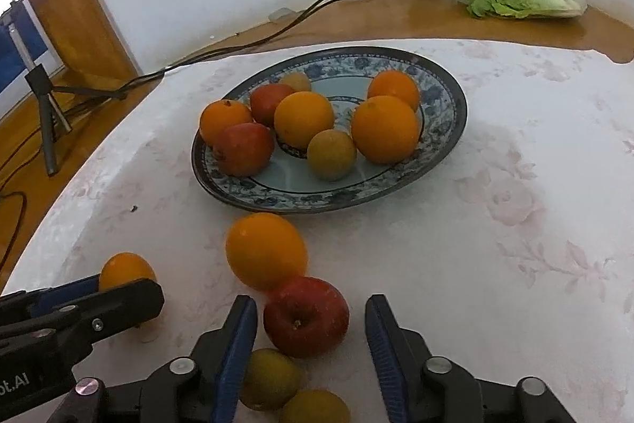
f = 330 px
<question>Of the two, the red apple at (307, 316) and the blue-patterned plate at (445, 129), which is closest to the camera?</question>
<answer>red apple</answer>
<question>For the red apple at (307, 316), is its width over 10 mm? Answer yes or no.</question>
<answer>yes</answer>
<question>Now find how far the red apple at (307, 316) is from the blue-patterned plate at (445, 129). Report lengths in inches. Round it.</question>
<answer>5</answer>
